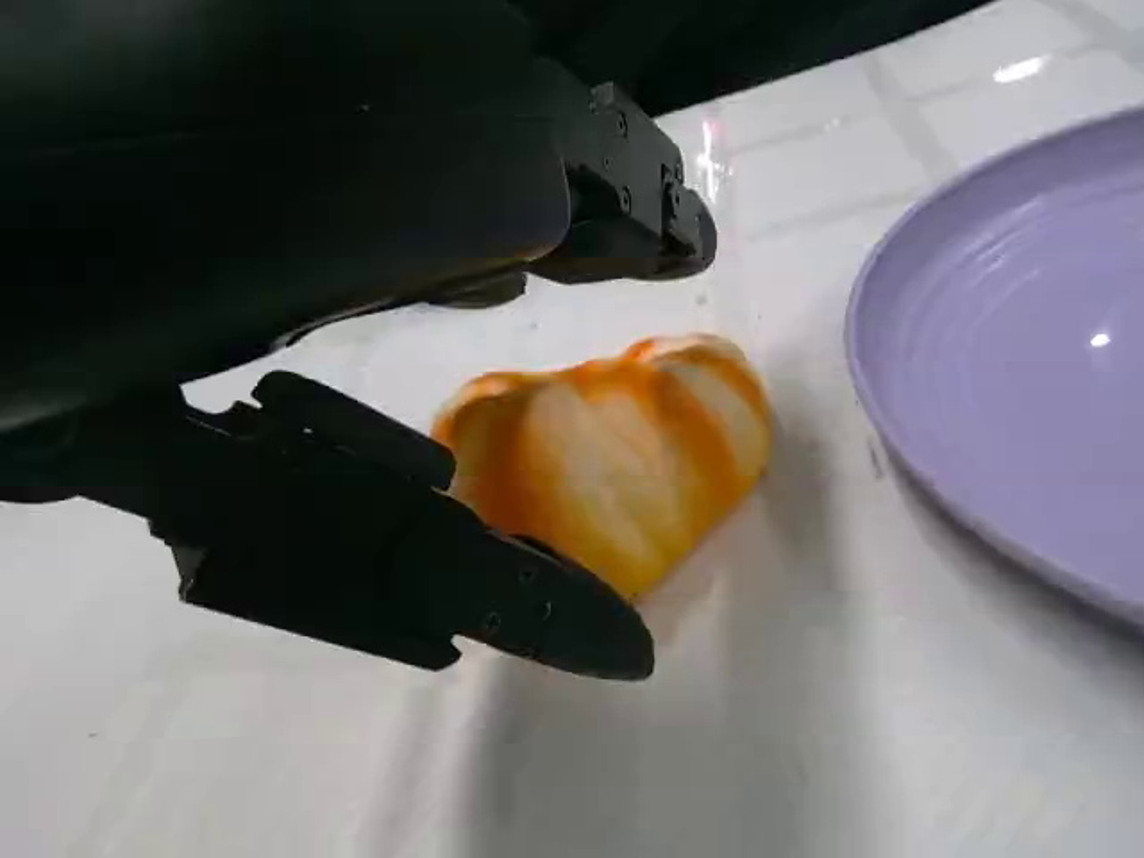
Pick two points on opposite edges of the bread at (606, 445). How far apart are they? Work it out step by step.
True size ≈ 6.1 cm
Endpoints: (588, 361), (638, 593)
Size in pixels = sqrt((638 - 588)^2 + (593 - 361)^2) = 237 px
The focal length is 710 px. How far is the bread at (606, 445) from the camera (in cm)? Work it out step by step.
Depth = focal length * true size / size in pixels = 710 * 6.1 / 237 = 18.3 cm
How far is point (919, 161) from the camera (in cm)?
30.4
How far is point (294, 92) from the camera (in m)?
0.06
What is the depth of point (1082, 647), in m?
0.14
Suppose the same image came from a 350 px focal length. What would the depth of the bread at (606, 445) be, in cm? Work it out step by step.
Depth = focal length * true size / size in pixels = 350 * 6.1 / 237 = 9.0 cm
